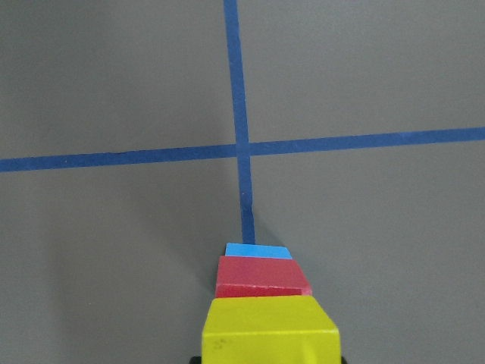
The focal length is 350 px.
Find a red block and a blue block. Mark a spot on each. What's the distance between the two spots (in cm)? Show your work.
Red block: at (243, 276), depth ~ 19.4 cm
Blue block: at (235, 249), depth ~ 25.9 cm
Difference across the image ~ 0.6 cm
Depth difference = 25.9 - 19.4 = 6.5 cm
Distance = sqrt(difference across the image**2 + depth difference**2) = sqrt(0.6**2 + 6.5**2) = 6.5 cm
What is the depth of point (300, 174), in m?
0.273
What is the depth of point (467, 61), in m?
0.265
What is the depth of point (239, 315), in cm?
15.1
